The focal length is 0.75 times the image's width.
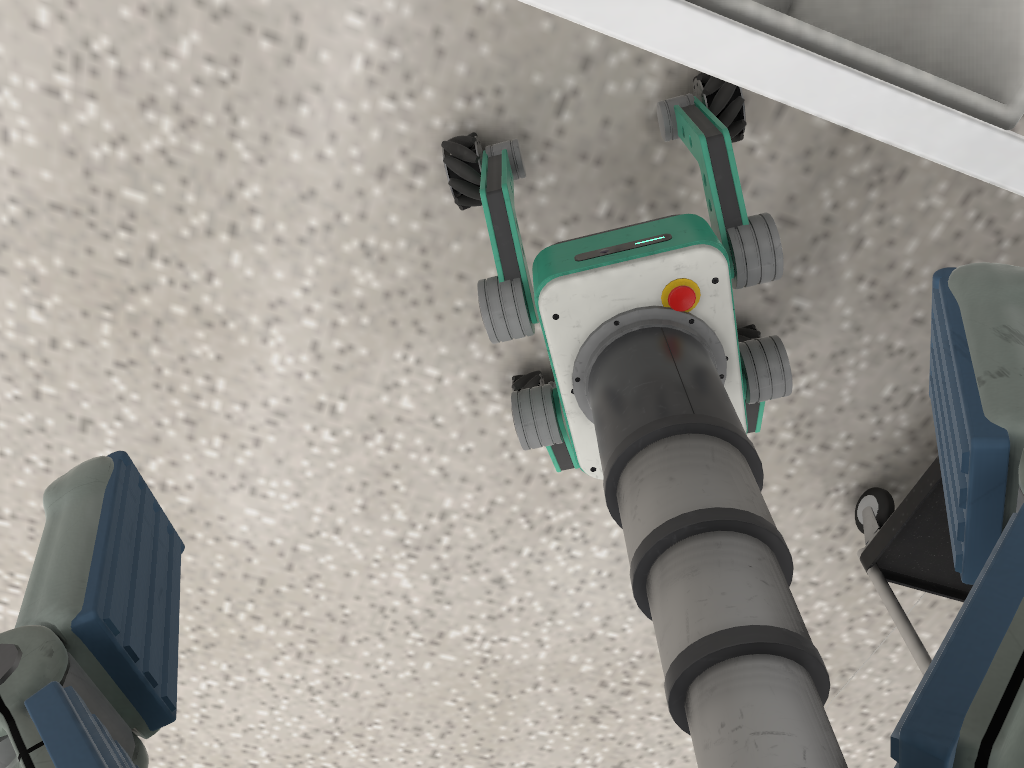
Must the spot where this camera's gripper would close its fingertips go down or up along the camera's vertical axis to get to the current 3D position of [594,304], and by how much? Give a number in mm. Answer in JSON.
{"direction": "up", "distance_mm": 103}

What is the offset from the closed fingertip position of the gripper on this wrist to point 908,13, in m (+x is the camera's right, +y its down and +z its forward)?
(0.197, -0.191, 0.262)

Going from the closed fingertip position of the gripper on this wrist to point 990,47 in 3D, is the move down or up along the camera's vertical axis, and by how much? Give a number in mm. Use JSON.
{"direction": "up", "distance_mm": 145}

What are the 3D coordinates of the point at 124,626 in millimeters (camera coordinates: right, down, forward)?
(-50, 32, 101)

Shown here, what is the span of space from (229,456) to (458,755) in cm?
107.4

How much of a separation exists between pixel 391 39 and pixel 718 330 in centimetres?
65.5

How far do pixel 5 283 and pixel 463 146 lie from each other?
2.809 feet

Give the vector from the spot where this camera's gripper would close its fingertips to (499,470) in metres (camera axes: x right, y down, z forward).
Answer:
(-0.027, 0.170, 1.451)

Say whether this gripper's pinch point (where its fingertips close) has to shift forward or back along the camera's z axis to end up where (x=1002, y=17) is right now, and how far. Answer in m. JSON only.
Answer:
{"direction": "forward", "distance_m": 0.191}

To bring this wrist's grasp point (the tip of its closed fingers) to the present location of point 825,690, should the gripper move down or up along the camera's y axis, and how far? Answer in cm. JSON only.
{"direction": "down", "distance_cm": 22.4}

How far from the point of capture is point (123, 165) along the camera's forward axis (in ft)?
4.118

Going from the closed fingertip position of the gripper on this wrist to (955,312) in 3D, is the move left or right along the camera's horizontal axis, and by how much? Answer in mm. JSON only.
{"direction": "right", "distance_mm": 57}

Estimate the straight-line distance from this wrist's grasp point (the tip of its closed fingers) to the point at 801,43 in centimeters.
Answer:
23.3

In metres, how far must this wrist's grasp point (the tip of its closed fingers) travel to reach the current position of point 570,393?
0.891

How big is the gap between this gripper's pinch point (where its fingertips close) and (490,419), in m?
1.389

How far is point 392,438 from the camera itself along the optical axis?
1.536m

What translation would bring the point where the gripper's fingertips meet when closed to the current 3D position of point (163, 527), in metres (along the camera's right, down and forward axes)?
(-0.060, 0.018, 0.004)

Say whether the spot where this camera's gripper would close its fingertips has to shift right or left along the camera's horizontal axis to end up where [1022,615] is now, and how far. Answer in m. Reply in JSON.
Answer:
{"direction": "right", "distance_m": 0.041}

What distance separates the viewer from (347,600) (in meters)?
1.767

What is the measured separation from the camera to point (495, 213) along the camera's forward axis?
40.42 inches
